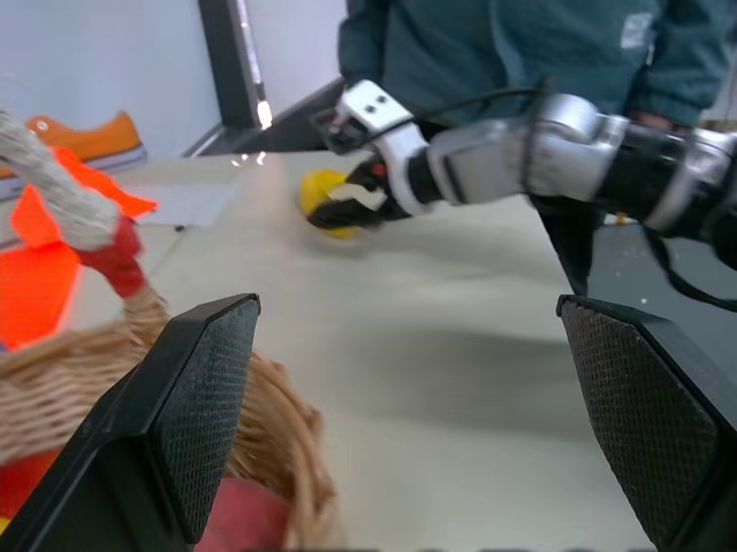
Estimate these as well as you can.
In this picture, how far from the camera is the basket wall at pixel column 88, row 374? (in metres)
~0.222 m
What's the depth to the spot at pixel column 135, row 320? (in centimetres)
~20.7 cm
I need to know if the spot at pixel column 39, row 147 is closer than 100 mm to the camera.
no
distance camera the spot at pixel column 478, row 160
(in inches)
~12.8 in
